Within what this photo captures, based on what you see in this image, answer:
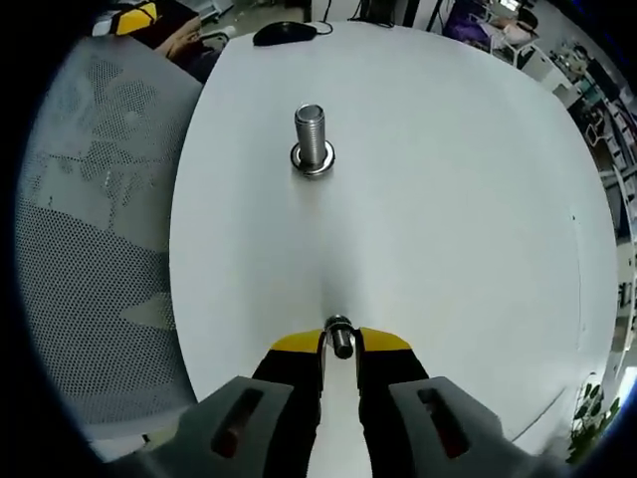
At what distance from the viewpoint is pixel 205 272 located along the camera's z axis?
0.158m

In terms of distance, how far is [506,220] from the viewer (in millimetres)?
175

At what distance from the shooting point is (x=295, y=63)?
22.0cm

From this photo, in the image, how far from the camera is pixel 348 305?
15.6 cm

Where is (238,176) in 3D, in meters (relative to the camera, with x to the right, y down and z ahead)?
(-0.088, -0.057, 0.177)

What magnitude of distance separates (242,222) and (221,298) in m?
0.068

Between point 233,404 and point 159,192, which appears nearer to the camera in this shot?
point 233,404

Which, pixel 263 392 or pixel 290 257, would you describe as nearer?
pixel 263 392

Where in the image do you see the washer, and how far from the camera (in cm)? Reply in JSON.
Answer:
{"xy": [326, 167], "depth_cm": 16.3}

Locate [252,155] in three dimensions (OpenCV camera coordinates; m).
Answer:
(-0.078, -0.079, 0.182)

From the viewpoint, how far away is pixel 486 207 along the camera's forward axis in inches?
6.99

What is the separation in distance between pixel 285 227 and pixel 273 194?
0.032 metres

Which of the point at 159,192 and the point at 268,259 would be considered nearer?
the point at 268,259

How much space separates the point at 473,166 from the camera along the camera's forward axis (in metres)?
0.188

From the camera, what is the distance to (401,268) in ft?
0.535

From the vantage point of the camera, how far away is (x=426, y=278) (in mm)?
162

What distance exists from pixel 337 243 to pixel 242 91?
0.234 metres

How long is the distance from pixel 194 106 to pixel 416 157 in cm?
31.7
